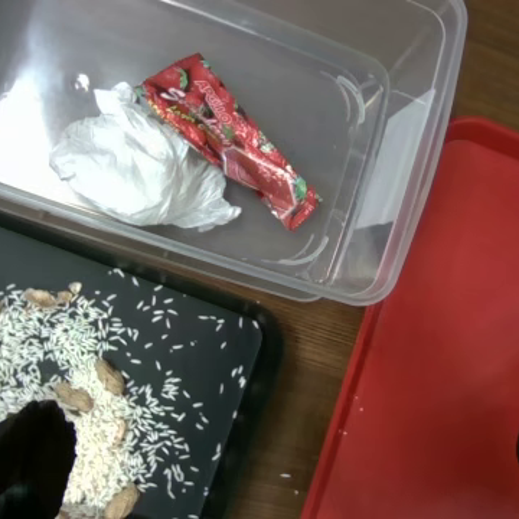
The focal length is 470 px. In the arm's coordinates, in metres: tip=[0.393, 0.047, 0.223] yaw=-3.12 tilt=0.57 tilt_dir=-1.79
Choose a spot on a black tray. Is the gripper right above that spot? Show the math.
Black tray: at (245, 339)
Going straight down, the gripper lands at: (242, 341)
Offset right in the picture ≈ 0.002 m
Offset up in the picture ≈ 0.001 m
Picture right, in the arm's axes = (cos(yaw), sin(yaw)) = (cos(-3.12), sin(-3.12)) = (-1.000, -0.022)
Picture up, in the arm's axes = (-sin(yaw), cos(yaw)) = (0.022, -1.000)
Move = offset right * picture right + offset up * picture up = 0.002 * (-1.000, -0.022) + 0.001 * (0.022, -1.000) = (-0.002, -0.001) m
Target = tip + move = (0.393, 0.047) + (-0.002, -0.001) = (0.391, 0.046) m
Distance to move = sqrt((-0.002)^2 + (-0.001)^2) = 0.002 m
Lined up (within 0.02 m)? 0.002 < 0.02, so yes
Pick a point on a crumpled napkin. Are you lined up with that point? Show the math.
Crumpled napkin: at (146, 172)
Going straight down, the gripper lands at: (242, 341)
Offset right in the picture ≈ -0.062 m
Offset up in the picture ≈ 0.102 m
Picture right, in the arm's axes = (cos(yaw), sin(yaw)) = (cos(-3.12), sin(-3.12)) = (-1.000, -0.022)
Picture up, in the arm's axes = (-sin(yaw), cos(yaw)) = (0.022, -1.000)
Move = offset right * picture right + offset up * picture up = -0.062 * (-1.000, -0.022) + 0.102 * (0.022, -1.000) = (0.064, -0.101) m
Target = tip + move = (0.393, 0.047) + (0.064, -0.101) = (0.457, -0.054) m
Distance to move = sqrt(0.064^2 + (-0.101)^2) = 0.120 m
Lined up (within 0.02 m)? 0.120 >= 0.02, so no
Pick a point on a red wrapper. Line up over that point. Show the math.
Red wrapper: at (231, 137)
Going straight down, the gripper lands at: (242, 341)
Offset right in the picture ≈ -0.011 m
Offset up in the picture ≈ 0.137 m
Picture right, in the arm's axes = (cos(yaw), sin(yaw)) = (cos(-3.12), sin(-3.12)) = (-1.000, -0.022)
Picture up, in the arm's axes = (-sin(yaw), cos(yaw)) = (0.022, -1.000)
Move = offset right * picture right + offset up * picture up = -0.011 * (-1.000, -0.022) + 0.137 * (0.022, -1.000) = (0.014, -0.137) m
Target = tip + move = (0.393, 0.047) + (0.014, -0.137) = (0.407, -0.090) m
Distance to move = sqrt(0.014^2 + (-0.137)^2) = 0.138 m
Lined up before moving (within 0.02 m)? 0.138 >= 0.02, so no
